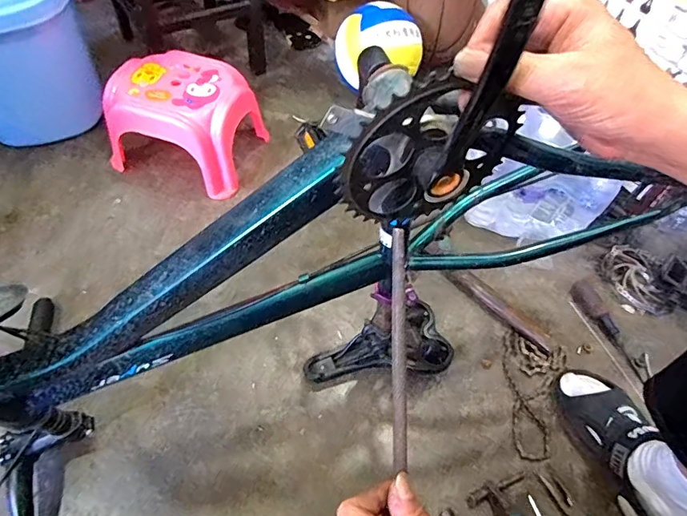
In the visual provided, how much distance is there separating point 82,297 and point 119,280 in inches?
2.58

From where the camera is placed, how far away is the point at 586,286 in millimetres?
891

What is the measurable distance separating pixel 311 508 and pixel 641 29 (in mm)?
1027

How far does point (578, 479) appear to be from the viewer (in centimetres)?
69.2

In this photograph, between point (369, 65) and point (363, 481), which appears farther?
point (363, 481)

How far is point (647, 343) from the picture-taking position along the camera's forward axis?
0.828 m

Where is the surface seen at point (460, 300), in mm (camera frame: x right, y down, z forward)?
(218, 80, 860)

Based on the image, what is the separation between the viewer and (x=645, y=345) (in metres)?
0.826

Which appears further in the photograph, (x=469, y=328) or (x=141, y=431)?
(x=469, y=328)

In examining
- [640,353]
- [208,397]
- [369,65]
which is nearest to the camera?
[369,65]

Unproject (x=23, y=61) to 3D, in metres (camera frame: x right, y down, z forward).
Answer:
(-0.621, -0.381, 0.891)

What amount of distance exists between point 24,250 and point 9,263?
3.4 centimetres

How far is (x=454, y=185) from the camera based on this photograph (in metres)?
0.327

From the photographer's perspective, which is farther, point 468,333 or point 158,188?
point 158,188

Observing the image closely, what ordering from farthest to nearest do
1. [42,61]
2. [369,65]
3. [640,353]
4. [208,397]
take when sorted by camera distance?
[42,61], [640,353], [208,397], [369,65]

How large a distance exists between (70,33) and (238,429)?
2.788 ft

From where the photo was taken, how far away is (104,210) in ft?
3.012

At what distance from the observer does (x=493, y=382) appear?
0.775 m

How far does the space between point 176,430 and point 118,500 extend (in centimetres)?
11.3

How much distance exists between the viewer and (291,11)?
52.80 inches

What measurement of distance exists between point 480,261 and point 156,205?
0.679m

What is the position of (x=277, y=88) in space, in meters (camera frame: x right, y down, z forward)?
(-0.167, -0.428, 1.160)

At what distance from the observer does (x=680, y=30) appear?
82.3cm
